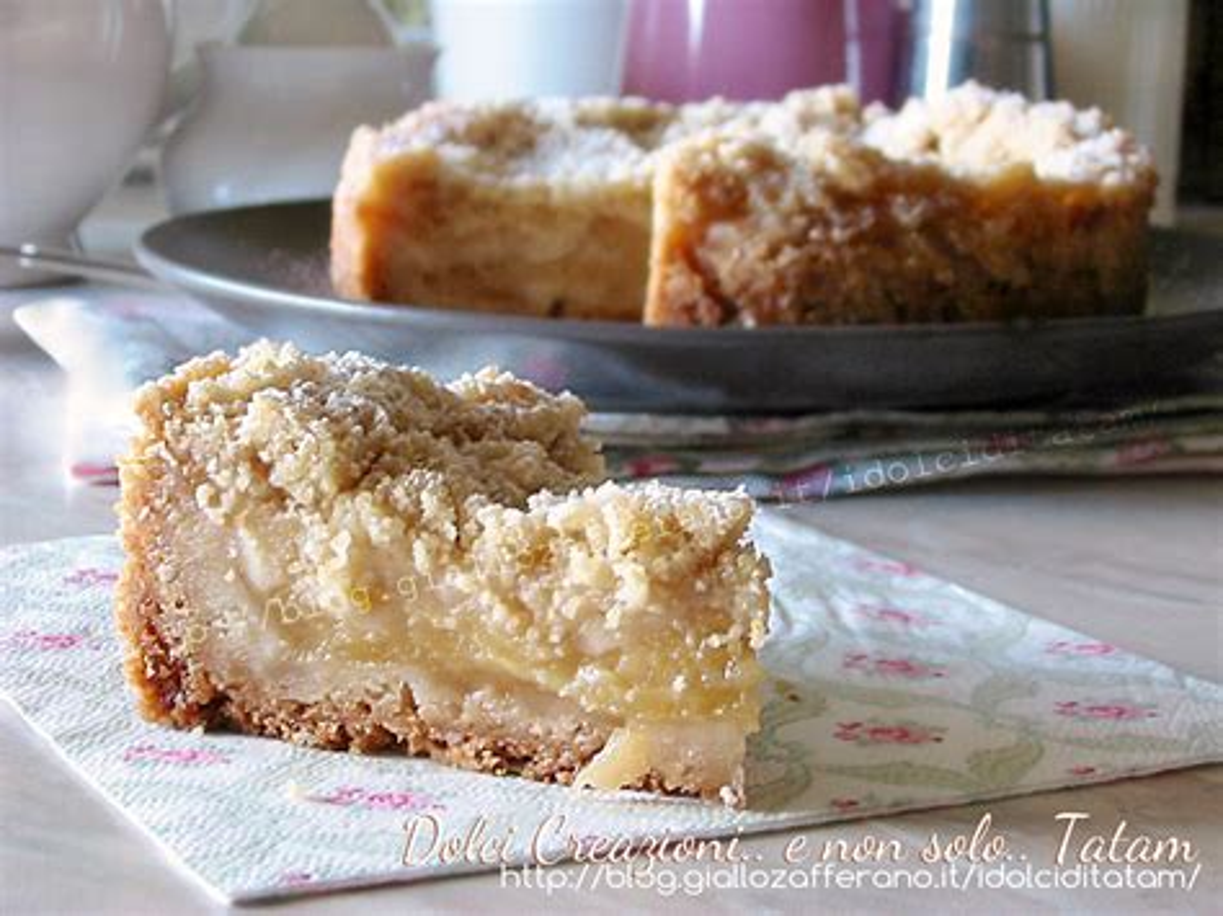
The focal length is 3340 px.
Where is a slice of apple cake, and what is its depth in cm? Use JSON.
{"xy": [432, 576], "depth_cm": 51.9}
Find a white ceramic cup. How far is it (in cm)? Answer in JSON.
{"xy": [285, 119], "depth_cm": 90.2}
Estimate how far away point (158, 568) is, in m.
0.532
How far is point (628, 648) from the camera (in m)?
0.512
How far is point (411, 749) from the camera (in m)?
0.523
